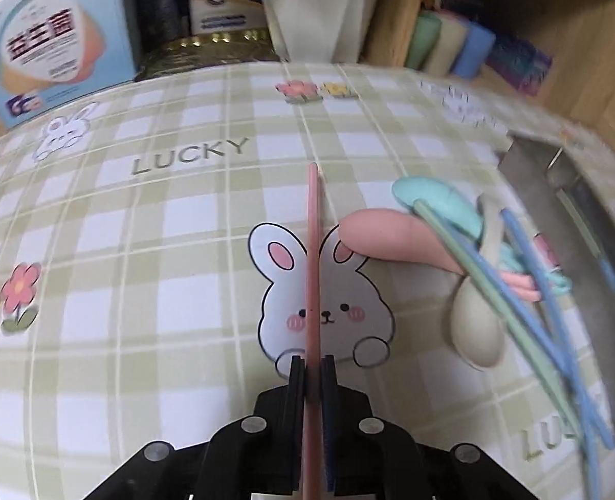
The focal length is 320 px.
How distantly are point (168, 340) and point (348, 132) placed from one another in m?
0.210

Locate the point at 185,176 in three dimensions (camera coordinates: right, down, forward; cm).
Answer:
(-8.7, -5.4, 21.0)

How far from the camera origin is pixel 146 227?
0.183 metres

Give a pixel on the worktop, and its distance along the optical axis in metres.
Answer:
(109, 352), 0.135 metres

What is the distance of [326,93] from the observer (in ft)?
0.966

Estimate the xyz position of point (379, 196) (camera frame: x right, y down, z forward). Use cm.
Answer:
(4.9, -3.8, 21.3)

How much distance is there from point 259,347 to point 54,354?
123 mm

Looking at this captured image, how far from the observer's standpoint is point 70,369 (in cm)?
12.6

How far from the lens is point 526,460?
11.4cm

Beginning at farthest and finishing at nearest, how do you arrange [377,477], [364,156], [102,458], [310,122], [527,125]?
[527,125], [310,122], [364,156], [102,458], [377,477]

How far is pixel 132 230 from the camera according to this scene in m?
0.181

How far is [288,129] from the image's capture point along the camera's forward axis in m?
0.250

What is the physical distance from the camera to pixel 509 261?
7.37 inches

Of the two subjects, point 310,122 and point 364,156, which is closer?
point 364,156

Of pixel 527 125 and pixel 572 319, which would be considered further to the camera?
pixel 527 125

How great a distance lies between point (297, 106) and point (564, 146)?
40.2cm

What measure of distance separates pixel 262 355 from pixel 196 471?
8.5 cm

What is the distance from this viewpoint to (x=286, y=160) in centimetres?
22.6
